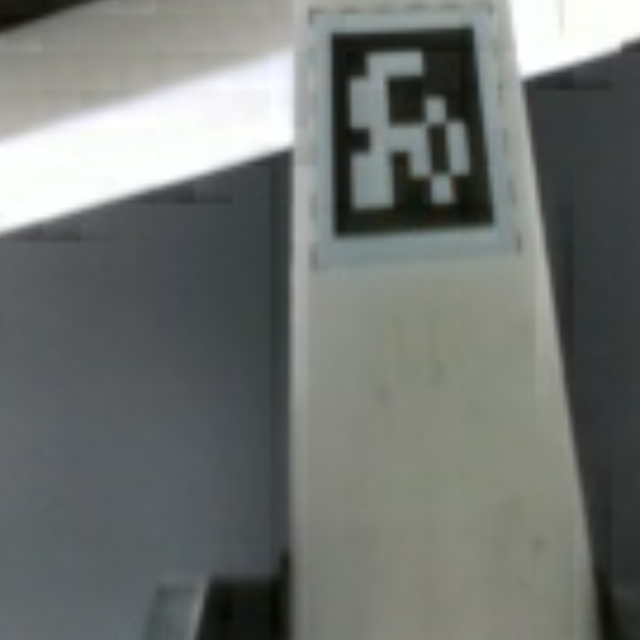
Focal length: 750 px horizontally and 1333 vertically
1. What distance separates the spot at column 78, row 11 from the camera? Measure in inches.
The depth is 9.5 inches.
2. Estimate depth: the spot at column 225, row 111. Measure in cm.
About 21.8 centimeters from the camera.
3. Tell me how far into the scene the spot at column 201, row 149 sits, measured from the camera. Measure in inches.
Close to 8.8 inches.
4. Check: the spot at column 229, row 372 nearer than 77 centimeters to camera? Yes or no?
yes
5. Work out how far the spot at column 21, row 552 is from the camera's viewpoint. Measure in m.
Roughly 0.404 meters.
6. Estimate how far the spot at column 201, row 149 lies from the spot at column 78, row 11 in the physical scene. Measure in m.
I'd say 0.051 meters.
